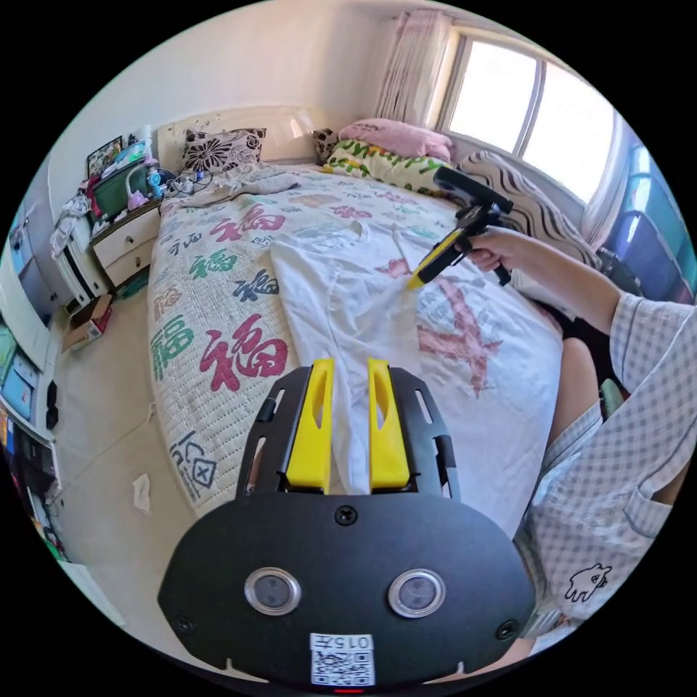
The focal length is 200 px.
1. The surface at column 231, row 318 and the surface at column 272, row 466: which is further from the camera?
the surface at column 231, row 318
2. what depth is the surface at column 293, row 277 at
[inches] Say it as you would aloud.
thirteen inches
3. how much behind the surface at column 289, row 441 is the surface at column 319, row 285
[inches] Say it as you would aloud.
ten inches
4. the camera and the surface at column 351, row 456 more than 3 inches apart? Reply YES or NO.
YES
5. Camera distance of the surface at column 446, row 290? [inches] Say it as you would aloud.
fifteen inches
